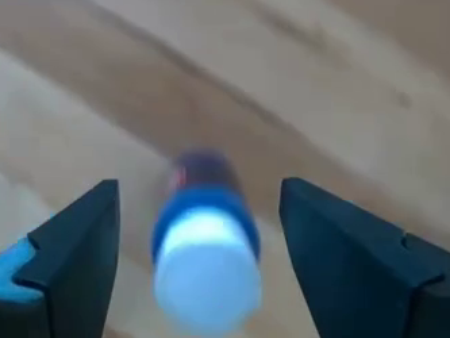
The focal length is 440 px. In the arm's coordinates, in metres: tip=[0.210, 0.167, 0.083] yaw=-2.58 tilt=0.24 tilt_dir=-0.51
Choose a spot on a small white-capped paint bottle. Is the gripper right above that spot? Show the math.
Small white-capped paint bottle: pixel (202, 244)
Going straight down, the gripper lands at: (214, 129)
Offset right in the picture ~ -0.002 m
Offset up in the picture ~ -0.013 m
Picture right, in the arm's axes = (cos(yaw), sin(yaw)) = (cos(-2.58), sin(-2.58)) = (-0.846, -0.533)
Picture up, in the arm's axes = (-sin(yaw), cos(yaw)) = (0.533, -0.846)
Move = offset right * picture right + offset up * picture up = -0.002 * (-0.846, -0.533) + (-0.013) * (0.533, -0.846) = (-0.005, 0.012) m
Target = tip + move = (0.210, 0.167) + (-0.005, 0.012) = (0.205, 0.179) m
Distance to move = sqrt((-0.005)**2 + 0.012**2) = 0.013 m
Lined up (within 0.02 m)? 0.013 < 0.02, so yes
